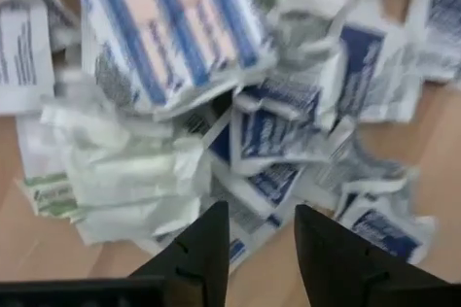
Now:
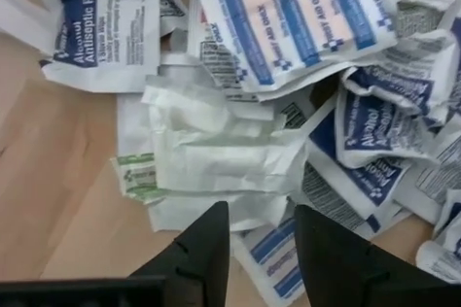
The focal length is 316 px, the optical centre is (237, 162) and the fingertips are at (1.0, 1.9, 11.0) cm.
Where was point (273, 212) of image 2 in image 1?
[190, 214]
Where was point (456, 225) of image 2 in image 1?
[350, 213]
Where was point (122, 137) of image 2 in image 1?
[26, 158]
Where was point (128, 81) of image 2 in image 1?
[23, 101]
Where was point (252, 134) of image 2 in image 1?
[156, 146]
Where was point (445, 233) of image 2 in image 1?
[342, 220]
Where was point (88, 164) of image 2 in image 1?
out of view
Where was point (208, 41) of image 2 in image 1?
[102, 58]
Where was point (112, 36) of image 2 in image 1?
out of view
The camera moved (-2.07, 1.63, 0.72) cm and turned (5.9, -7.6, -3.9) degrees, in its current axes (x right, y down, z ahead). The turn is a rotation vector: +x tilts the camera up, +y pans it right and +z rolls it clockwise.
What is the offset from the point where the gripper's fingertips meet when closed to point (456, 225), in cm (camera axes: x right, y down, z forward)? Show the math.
In image 1: (350, 213)
Lens distortion: small
With the camera's turn undone = (350, 213) rotated by (-5.9, 7.6, 3.9) degrees = (398, 261)
Shift in x = 398 - 456 = -58 px
Pixels from centre = 398 - 237 = 161 px
Depth = (focal length * move right - pixels from centre * move ahead) / shift = (316 * (-2.07) - 161 * 0.72) / (-58) = (-654.12 - 115.92) / (-58) = -770.04 / (-58) = 13.3 cm
Right of the camera ≈ 9.4 cm
Down from the camera ≈ 2.7 cm
Offset = (right, down, depth) - fingertips = (9.4, 2.7, 13.3) - (1.0, 1.9, 11.0) = (8.4, 0.8, 2.3) cm
Between the fingers? no
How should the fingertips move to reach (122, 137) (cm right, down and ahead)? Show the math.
In image 1: (26, 158)
Lens distortion: small
With the camera's turn undone = (26, 158) rotated by (-5.9, 7.6, 3.9) degrees = (81, 178)
Shift in x = 81 - 122 = -41 px
Pixels from centre = 81 - 237 = -156 px
Depth = (focal length * move right - pixels from centre * move ahead) / shift = (316 * (-2.07) - (-156) * 0.72) / (-41) = (-654.12 - (-112.32)) / (-41) = -541.8 / (-41) = 13.2 cm
Right of the camera = (x - centre x) * depth / focal length = (122 - 237) * 13.2 / 316 = -4.8 cm
Down from the camera = (y - centre y) * depth / focal length = (137 - 162) * 13.2 / 316 = -1.0 cm
Offset = (right, down, depth) - fingertips = (-4.8, -1.0, 13.2) - (1.0, 1.9, 11.0) = (-5.8, -2.9, 2.2) cm
Between the fingers? no
